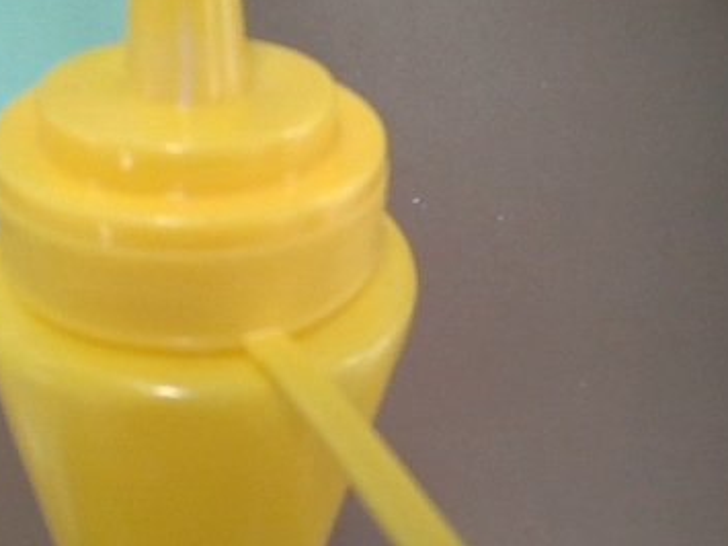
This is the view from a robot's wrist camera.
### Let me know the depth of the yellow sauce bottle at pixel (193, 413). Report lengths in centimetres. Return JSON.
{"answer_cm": 8}

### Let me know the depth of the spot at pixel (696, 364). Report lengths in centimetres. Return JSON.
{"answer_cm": 35}

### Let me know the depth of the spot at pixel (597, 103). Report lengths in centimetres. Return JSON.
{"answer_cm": 35}

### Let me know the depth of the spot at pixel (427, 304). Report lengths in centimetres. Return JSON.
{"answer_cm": 36}

